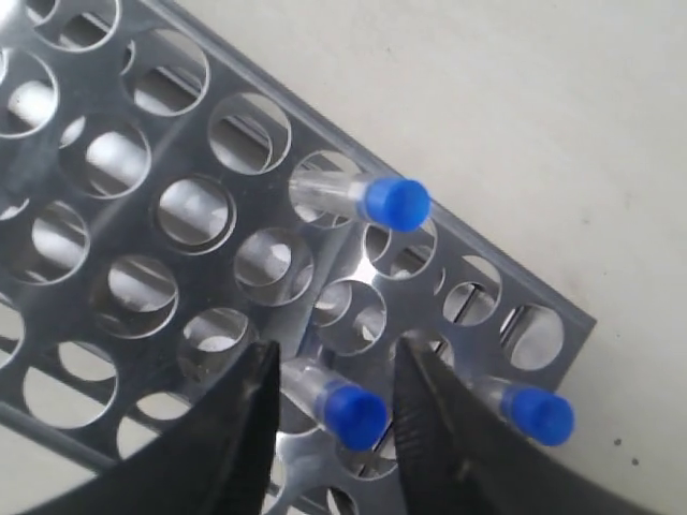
Question: What's the horizontal offset of the blue cap at (394, 203) from the tool tip in this view? Reply in plain English.
Answer: 0.012 meters to the right or so.

Question: Please report the distance between the lens and the blue cap at (394, 203). Reply in plain English.
Answer: Maybe 0.113 meters.

Question: If I want the jaws centered on the blue cap at (394, 203) vertically in the wrist view, how far up or down do I go? Reply in plain English.
Answer: Looks like 0.039 meters up.

